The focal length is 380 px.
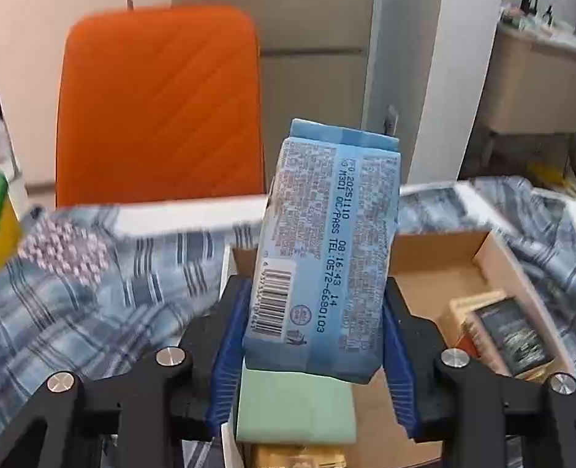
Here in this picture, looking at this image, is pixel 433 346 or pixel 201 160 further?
pixel 201 160

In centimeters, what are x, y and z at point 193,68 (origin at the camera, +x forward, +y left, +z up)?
(49.7, 14.1, 23.7)

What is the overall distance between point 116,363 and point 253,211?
0.727 ft

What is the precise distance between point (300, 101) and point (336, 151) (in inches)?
37.24

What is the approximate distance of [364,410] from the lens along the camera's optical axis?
0.241m

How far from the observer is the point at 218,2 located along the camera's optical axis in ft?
2.531

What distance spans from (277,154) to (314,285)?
40.29 inches

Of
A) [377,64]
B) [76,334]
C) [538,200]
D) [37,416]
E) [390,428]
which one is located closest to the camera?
[37,416]

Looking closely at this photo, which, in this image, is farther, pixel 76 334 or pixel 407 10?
pixel 407 10

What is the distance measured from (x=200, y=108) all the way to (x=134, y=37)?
159 millimetres

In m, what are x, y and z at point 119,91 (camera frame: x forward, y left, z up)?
(0.522, 0.270, 0.217)

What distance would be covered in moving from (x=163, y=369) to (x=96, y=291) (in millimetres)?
269

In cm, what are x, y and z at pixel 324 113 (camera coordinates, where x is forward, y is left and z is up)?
(103.1, -10.3, 34.2)

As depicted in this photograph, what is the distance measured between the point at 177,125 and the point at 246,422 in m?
0.461

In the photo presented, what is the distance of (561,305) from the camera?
10.85 inches

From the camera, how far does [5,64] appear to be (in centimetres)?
114.2

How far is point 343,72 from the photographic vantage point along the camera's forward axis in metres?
0.954

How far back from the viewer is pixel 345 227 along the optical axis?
0.103 metres

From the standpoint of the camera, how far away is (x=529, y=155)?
1.925 m

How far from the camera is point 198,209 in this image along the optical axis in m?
0.402

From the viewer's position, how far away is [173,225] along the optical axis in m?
0.375

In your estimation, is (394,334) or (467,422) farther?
(394,334)

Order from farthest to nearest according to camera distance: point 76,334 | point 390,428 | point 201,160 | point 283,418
1. point 201,160
2. point 76,334
3. point 390,428
4. point 283,418
